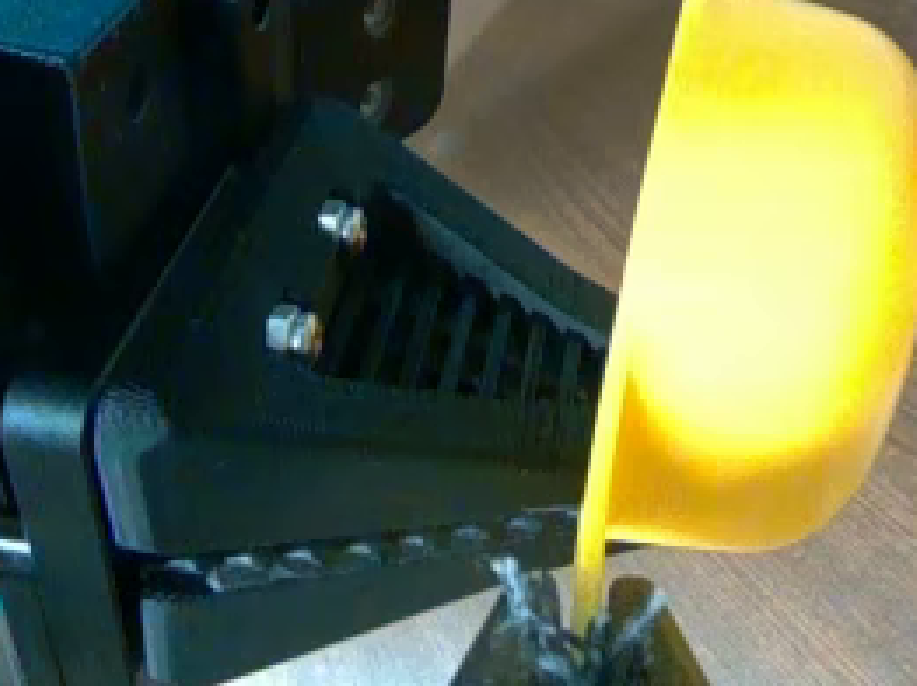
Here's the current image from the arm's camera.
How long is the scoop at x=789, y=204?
5.5 centimeters
